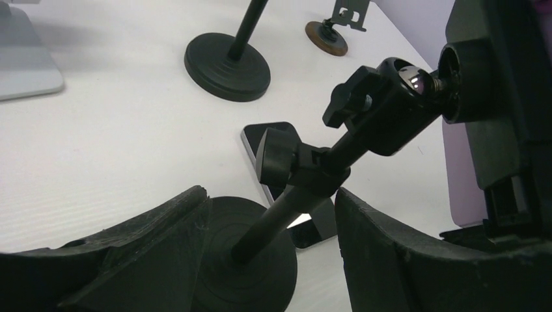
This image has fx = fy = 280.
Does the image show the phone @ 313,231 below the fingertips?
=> Yes.
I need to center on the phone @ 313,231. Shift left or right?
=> Right, no doubt.
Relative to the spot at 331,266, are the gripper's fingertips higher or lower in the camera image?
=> In the camera image, the gripper's fingertips appear higher than the spot at 331,266.
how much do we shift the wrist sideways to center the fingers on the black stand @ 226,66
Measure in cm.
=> That's 6.2 centimeters left.
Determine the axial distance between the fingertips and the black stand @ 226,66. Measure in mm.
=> About 222 millimeters along the axis.
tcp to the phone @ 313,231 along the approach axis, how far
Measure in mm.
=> Around 40 millimeters to go.
